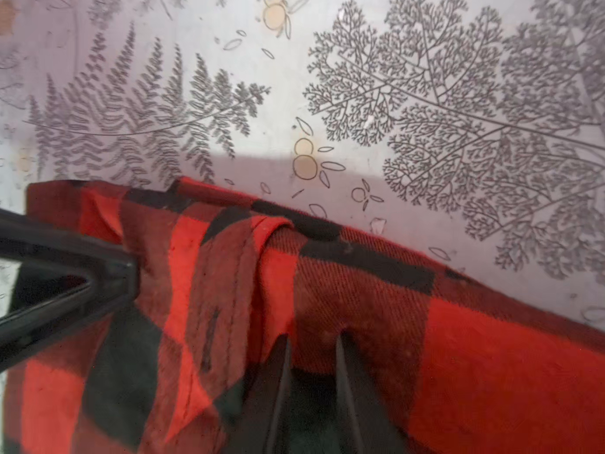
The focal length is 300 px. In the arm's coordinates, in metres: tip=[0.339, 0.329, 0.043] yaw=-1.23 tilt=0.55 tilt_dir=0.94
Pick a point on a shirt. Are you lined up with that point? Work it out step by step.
Shirt: pixel (444, 339)
Spot straight below the gripper: (311, 351)
Error right in the image ≈ 0.039 m
Error up in the image ≈ 0.011 m
Image right, in the arm's axes = (cos(yaw), sin(yaw)) = (cos(-1.23), sin(-1.23)) = (0.334, -0.942)
Image up, in the arm's axes = (-sin(yaw), cos(yaw)) = (0.942, 0.334)
Move = error right * image right + error up * image up = 0.039 * (0.334, -0.942) + 0.011 * (0.942, 0.334) = (0.023, -0.033) m
Target = tip + move = (0.339, 0.329) + (0.023, -0.033) = (0.362, 0.296) m
Length of the move = sqrt(0.023^2 + (-0.033)^2) = 0.040 m
Lined up (within 0.02 m)? 0.040 >= 0.02, so no
